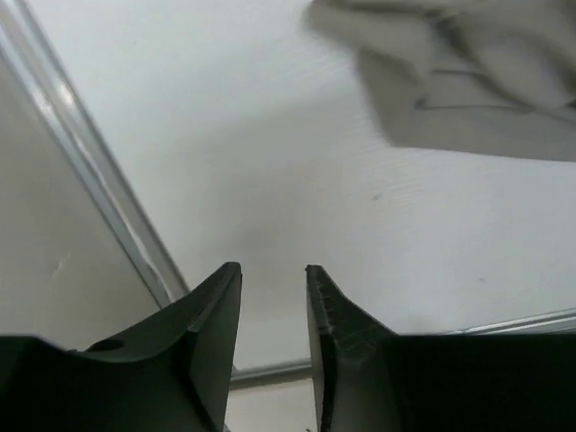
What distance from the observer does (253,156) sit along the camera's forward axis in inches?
10.04

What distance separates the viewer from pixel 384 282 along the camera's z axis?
0.296 m

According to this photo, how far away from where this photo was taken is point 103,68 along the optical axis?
0.235 meters

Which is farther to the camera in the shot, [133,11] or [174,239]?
[174,239]

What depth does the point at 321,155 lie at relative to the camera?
25.2 centimetres

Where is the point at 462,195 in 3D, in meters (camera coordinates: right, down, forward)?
(0.112, -0.013, 0.258)

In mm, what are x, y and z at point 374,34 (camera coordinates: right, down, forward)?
(46, -97, 216)

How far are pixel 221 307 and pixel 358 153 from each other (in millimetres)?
170

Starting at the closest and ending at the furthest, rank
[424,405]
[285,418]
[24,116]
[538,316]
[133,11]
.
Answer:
[424,405] < [133,11] < [24,116] < [538,316] < [285,418]

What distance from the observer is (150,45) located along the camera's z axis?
0.227 meters

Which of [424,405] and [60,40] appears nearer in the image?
[424,405]

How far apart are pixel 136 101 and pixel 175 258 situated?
0.380 ft

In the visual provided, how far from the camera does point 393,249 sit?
0.924 ft

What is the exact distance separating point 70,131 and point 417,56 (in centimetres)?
21.5

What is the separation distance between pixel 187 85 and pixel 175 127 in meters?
0.027

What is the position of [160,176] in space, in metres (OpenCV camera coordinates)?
(-0.084, -0.026, 0.266)

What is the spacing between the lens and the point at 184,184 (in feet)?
0.879

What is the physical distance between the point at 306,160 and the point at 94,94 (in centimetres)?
13.5

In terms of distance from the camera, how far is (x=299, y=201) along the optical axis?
0.268 m

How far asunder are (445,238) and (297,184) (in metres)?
0.109

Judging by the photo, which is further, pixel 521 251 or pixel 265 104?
pixel 521 251

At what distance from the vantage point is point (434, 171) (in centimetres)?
25.2

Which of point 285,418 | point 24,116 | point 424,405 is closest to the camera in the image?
point 424,405
